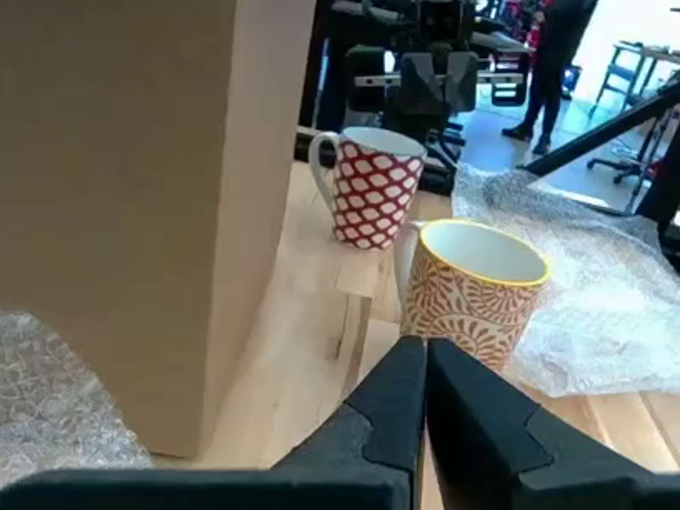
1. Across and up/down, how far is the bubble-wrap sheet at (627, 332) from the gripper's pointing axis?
right: 198 millimetres; down: 151 millimetres
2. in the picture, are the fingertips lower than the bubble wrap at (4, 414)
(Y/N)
N
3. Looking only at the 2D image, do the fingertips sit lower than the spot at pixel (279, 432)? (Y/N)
N
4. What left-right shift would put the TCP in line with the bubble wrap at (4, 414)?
left: 156 millimetres
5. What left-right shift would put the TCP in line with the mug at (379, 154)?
left: 14 millimetres
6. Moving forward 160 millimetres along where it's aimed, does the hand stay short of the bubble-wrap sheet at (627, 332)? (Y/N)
Y
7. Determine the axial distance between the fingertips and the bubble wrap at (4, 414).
78 millimetres
